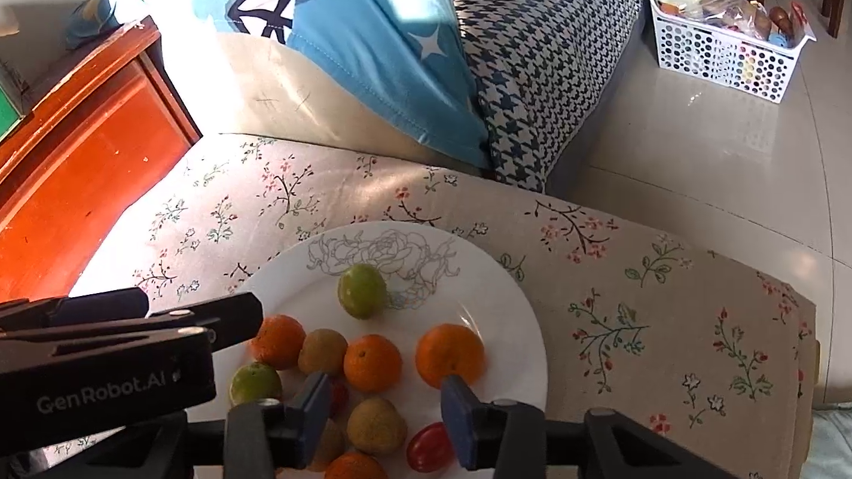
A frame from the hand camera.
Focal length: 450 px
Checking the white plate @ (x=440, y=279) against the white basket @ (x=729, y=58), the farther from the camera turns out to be the white basket.
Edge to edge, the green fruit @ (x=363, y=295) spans 2.8 cm.
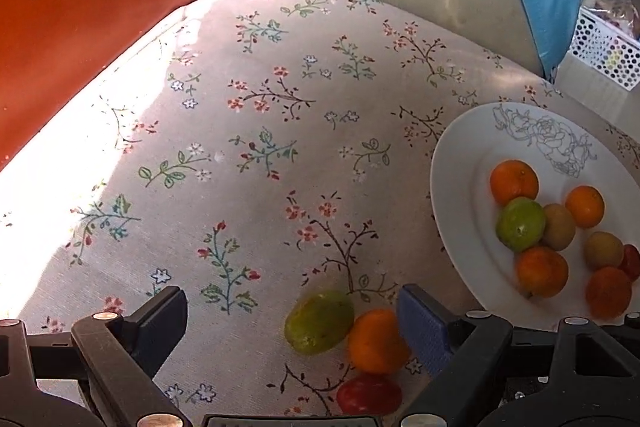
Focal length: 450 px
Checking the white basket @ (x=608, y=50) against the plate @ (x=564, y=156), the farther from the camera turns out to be the white basket.
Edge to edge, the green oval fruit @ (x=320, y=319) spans 3.5 cm.
